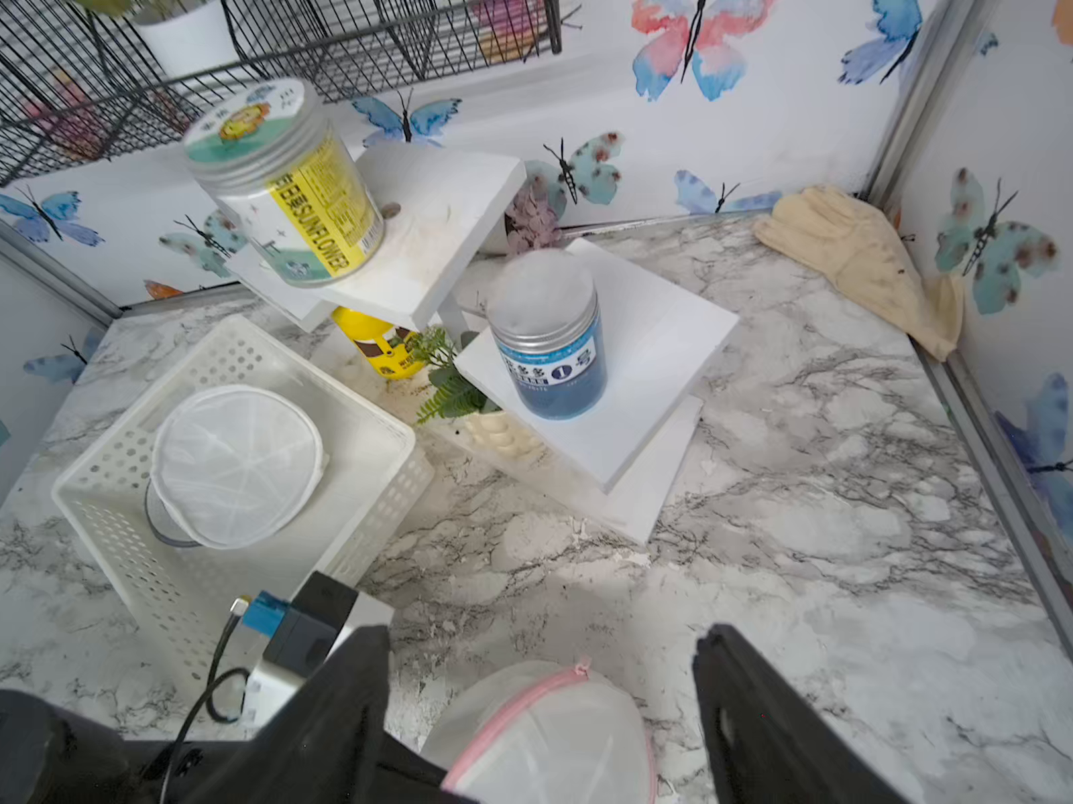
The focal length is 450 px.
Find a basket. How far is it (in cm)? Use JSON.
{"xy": [180, 587], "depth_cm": 46.1}
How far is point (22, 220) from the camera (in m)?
0.650
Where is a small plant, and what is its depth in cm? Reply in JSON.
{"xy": [457, 400], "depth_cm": 37.1}
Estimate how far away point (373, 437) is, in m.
0.513
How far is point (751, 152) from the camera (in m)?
0.539
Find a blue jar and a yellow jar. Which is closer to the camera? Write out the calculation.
Blue jar: at (542, 311), depth: about 24.1 cm
Yellow jar: at (381, 342), depth: about 47.8 cm
Depths: 24.1 < 47.8
Closer: blue jar
